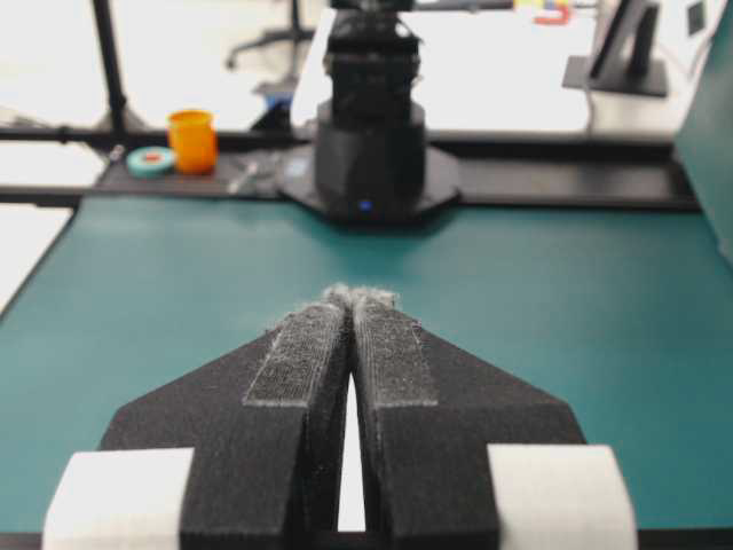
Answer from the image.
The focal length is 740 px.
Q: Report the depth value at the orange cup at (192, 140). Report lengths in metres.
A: Approx. 0.846 metres
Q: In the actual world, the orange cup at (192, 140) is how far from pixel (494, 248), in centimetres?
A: Approx. 36.5 centimetres
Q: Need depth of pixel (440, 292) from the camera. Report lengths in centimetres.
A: Approx. 66.5 centimetres
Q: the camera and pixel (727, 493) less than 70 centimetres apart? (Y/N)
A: Y
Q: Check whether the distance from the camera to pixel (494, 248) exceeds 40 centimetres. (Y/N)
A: Y
